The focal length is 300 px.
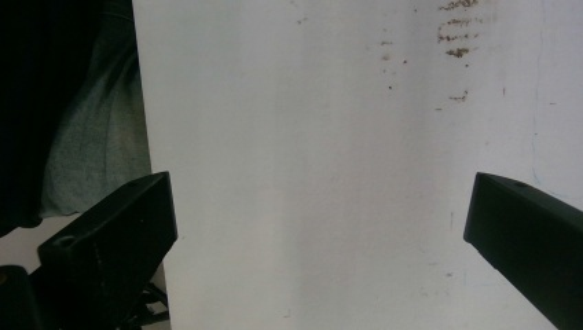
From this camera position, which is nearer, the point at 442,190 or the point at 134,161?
the point at 442,190

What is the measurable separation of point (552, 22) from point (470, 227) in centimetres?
22.2

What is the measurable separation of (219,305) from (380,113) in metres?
0.203

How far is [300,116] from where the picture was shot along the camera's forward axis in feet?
0.745

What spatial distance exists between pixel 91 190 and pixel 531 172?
41.6cm

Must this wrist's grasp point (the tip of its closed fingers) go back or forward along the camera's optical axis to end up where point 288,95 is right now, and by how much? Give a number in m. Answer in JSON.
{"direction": "forward", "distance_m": 0.113}

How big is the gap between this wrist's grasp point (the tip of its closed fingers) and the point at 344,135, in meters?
0.125

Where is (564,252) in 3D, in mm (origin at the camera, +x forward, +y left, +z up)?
(66, -61, -19)

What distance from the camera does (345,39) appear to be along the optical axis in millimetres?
219

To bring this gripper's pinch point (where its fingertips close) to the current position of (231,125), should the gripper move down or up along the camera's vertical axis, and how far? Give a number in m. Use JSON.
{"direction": "up", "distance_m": 0.036}

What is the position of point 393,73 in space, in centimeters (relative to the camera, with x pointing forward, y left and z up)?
(22.3, -7.7, 6.8)

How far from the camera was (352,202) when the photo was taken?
0.778ft

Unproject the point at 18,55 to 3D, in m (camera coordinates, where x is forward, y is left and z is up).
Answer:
(0.251, 0.230, 0.092)

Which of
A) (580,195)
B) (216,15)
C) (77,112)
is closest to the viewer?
(216,15)

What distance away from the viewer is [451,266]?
0.245 meters

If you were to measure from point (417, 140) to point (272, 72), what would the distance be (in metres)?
0.122

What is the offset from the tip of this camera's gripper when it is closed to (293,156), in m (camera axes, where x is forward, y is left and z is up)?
(0.119, 0.007, 0.013)

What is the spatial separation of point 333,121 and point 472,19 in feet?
0.412

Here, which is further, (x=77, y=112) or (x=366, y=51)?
(x=77, y=112)

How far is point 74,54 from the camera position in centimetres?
29.1

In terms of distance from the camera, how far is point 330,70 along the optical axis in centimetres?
22.3

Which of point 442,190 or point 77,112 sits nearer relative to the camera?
point 442,190

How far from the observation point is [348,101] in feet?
0.741

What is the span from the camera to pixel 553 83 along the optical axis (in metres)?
0.225

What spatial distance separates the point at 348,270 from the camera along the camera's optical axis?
0.245 metres

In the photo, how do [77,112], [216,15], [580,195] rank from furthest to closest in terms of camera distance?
1. [77,112]
2. [580,195]
3. [216,15]

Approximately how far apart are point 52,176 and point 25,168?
0.091ft
